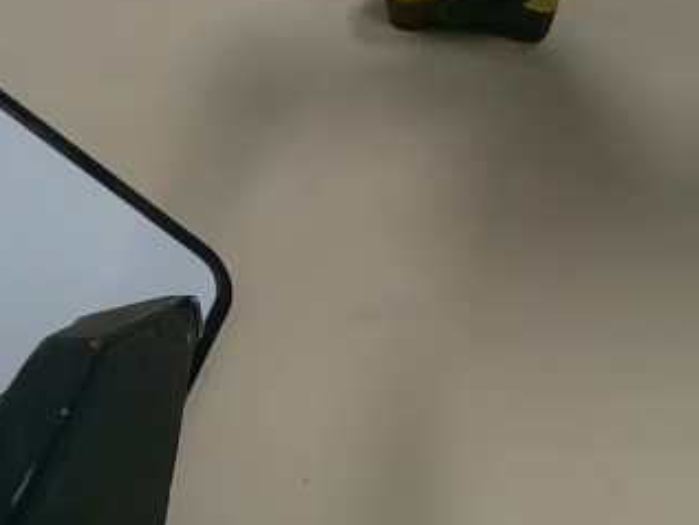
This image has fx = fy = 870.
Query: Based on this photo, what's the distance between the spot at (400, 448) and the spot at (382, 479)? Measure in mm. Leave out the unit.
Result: 11
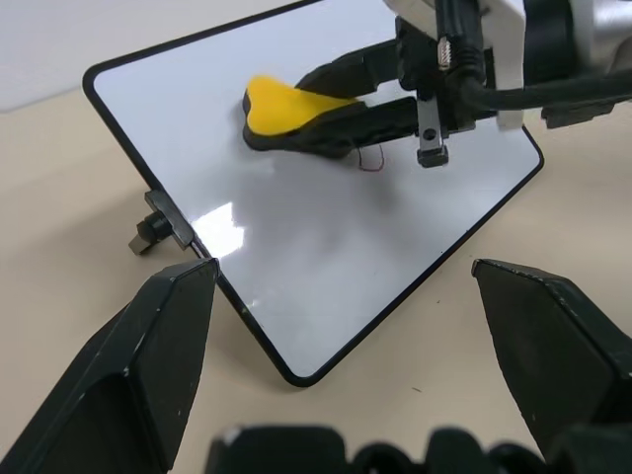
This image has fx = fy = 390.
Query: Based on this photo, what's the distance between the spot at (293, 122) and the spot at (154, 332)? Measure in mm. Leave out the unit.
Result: 167
